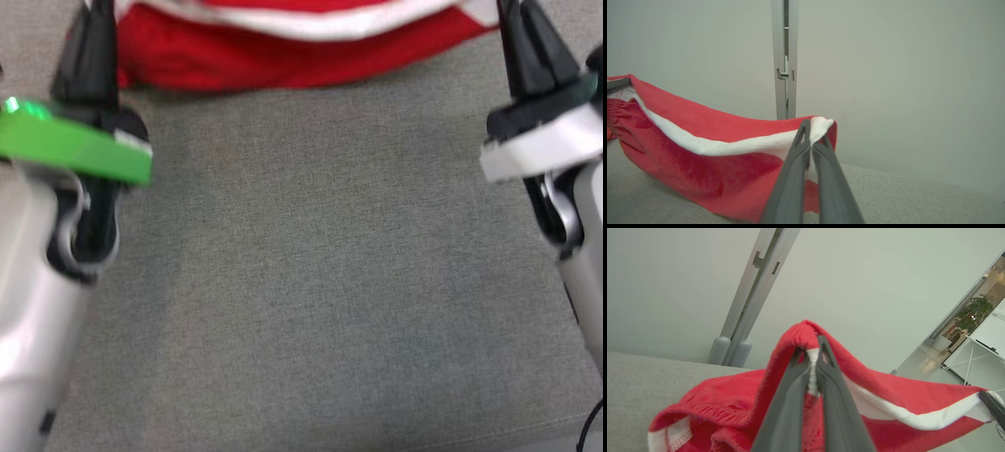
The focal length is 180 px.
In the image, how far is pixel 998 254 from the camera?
29.66 inches

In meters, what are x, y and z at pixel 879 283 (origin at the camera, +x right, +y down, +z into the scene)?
(0.263, -0.202, 0.619)

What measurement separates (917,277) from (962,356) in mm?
3042

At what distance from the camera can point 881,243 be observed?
528 millimetres

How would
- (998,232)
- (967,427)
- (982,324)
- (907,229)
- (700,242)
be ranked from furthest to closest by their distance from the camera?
(982,324)
(998,232)
(907,229)
(700,242)
(967,427)

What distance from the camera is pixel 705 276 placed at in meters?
0.404

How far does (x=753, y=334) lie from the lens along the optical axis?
0.558 meters

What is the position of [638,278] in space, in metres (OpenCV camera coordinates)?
(-0.354, -0.130, 0.354)

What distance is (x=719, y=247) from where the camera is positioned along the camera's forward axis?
380 mm

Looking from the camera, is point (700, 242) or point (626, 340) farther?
point (626, 340)

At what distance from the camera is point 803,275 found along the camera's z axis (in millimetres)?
498

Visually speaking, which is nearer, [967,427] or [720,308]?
[967,427]

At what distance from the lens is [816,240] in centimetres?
45.2

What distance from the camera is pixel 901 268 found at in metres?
0.613

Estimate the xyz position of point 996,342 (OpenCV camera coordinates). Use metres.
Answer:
(2.756, 0.034, 2.406)

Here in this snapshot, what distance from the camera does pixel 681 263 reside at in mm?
370

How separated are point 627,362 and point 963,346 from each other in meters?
3.840

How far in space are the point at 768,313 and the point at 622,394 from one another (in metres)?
0.394

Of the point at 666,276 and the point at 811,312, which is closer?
the point at 666,276

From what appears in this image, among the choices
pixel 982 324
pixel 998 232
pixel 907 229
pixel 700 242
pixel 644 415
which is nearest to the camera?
pixel 644 415

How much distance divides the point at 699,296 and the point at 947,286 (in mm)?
985

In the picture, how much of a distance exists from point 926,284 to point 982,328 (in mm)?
2901

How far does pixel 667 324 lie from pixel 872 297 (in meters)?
0.645
